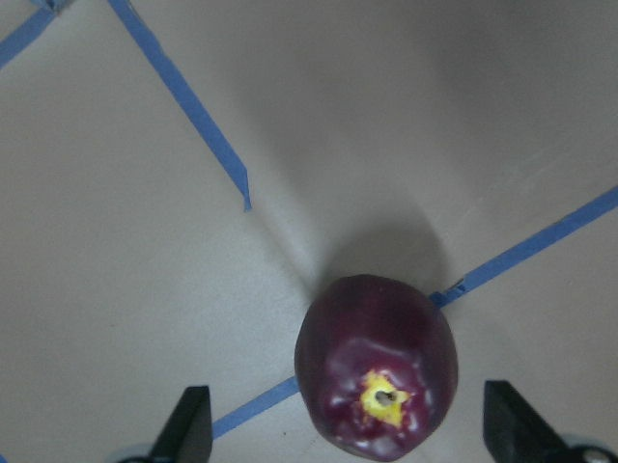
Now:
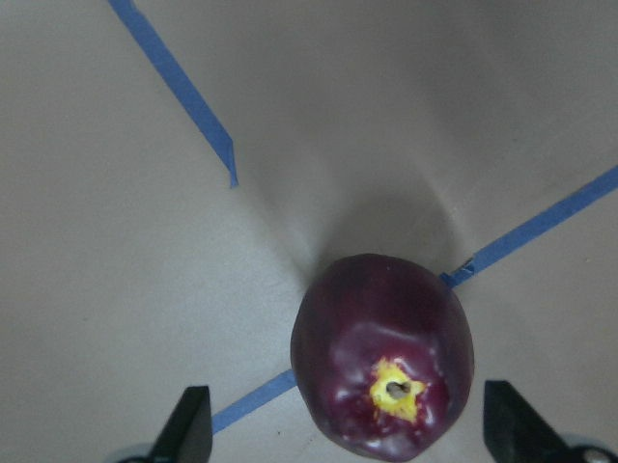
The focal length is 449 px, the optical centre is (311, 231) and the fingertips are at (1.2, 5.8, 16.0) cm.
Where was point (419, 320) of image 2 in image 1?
[406, 337]
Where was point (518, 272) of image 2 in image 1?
[505, 292]
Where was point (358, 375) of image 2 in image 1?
[350, 384]
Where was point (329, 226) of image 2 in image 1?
[333, 248]
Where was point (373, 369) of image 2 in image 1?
[363, 379]
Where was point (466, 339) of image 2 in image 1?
[450, 354]
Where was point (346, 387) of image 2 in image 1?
[339, 394]
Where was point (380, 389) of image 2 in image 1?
[370, 397]
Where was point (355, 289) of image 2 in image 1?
[350, 308]
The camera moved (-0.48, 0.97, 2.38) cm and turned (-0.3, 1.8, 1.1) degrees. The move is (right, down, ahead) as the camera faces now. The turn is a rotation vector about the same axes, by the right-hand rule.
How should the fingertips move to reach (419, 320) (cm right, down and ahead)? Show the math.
Match in image 1: (406, 337)
Lens distortion: small
Without the rotation = (406, 337) rotated by (0.3, -1.8, -1.1) degrees = (393, 332)
Parallax in x = 393 - 419 = -26 px
Pixels from centre = 393 - 311 = 82 px
Depth = (focal length * move right - pixels from centre * move ahead) / parallax = (449 * (-0.48) - 82 * 2.38) / (-26) = (-215.52 - 195.16) / (-26) = -410.68 / (-26) = 15.8 cm
Right of the camera = (x - centre x) * depth / focal length = (419 - 311) * 15.8 / 449 = 3.8 cm
Down from the camera = (y - centre y) * depth / focal length = (320 - 231) * 15.8 / 449 = 3.1 cm
Offset = (right, down, depth) - fingertips = (3.8, 3.1, 15.8) - (1.2, 5.8, 16.0) = (2.6, -2.7, -0.2) cm
Between the fingers? no
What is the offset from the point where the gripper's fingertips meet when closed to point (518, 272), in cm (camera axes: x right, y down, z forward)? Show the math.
Match in image 1: (505, 292)
Lens distortion: small
Without the rotation = (505, 292) rotated by (0.3, -1.8, -1.1) degrees = (489, 285)
Parallax in x = 489 - 518 = -29 px
Pixels from centre = 489 - 311 = 178 px
Depth = (focal length * move right - pixels from centre * move ahead) / parallax = (449 * (-0.48) - 178 * 2.38) / (-29) = (-215.52 - 423.64) / (-29) = -639.16 / (-29) = 22.0 cm
Right of the camera = (x - centre x) * depth / focal length = (518 - 311) * 22.0 / 449 = 10.1 cm
Down from the camera = (y - centre y) * depth / focal length = (272 - 231) * 22.0 / 449 = 2.0 cm
Offset = (right, down, depth) - fingertips = (10.1, 2.0, 22.0) - (1.2, 5.8, 16.0) = (8.9, -3.8, 6.0) cm
Between the fingers? no
